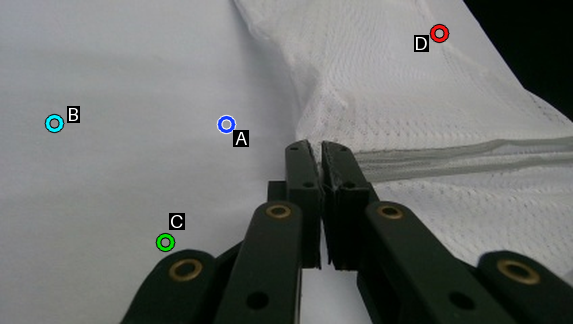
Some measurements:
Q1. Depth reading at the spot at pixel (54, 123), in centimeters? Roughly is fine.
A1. 11 centimetres

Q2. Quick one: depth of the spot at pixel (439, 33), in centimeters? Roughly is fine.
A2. 36 centimetres

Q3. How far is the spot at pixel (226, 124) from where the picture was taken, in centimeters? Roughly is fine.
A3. 14 centimetres

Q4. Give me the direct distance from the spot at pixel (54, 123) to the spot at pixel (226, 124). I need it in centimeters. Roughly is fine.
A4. 7 centimetres

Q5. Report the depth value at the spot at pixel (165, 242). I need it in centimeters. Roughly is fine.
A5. 11 centimetres

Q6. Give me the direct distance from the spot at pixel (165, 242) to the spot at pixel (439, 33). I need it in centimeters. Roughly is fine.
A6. 40 centimetres

